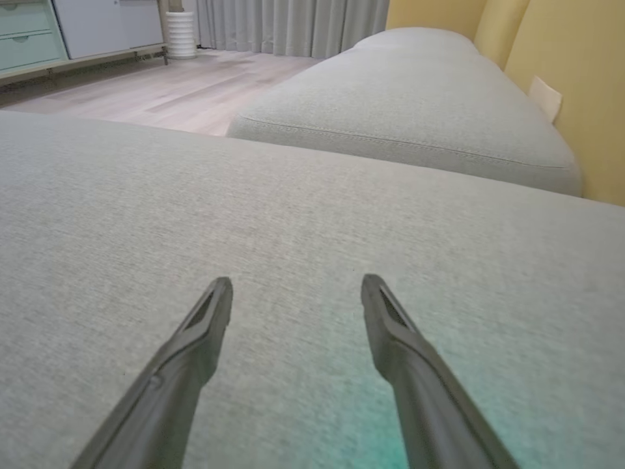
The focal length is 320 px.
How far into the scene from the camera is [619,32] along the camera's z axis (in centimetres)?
51.8

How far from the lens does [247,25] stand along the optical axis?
3529 millimetres

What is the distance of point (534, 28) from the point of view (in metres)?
1.02

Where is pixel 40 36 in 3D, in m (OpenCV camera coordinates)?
(-1.566, -1.149, 1.765)

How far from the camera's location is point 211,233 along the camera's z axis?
17.0 cm

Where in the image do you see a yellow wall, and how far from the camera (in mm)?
[623, 97], 463 mm

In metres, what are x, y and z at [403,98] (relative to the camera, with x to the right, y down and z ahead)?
(0.148, -0.222, 0.553)

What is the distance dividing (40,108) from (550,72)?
221.7cm

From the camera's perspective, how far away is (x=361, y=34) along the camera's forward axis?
3.31 m

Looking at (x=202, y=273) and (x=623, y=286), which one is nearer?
(x=202, y=273)

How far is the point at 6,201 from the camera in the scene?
0.615 ft

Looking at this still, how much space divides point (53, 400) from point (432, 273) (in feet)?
0.53

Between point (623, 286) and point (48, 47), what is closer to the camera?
point (623, 286)

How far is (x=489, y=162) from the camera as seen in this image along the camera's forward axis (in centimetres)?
45.4

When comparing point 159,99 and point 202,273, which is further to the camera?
point 159,99

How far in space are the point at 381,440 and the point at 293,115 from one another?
49.9 centimetres

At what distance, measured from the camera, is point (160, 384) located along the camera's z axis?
0.209 feet

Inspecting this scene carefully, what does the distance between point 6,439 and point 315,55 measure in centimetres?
392.9
